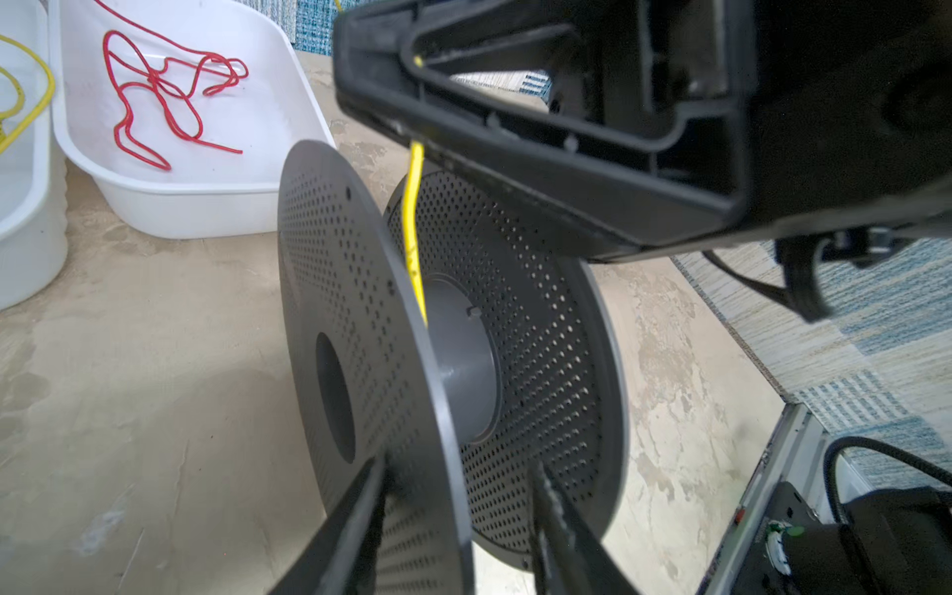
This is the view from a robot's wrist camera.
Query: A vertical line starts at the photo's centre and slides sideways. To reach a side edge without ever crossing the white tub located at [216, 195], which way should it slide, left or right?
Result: right
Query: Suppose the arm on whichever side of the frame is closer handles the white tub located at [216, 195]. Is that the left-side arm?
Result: yes
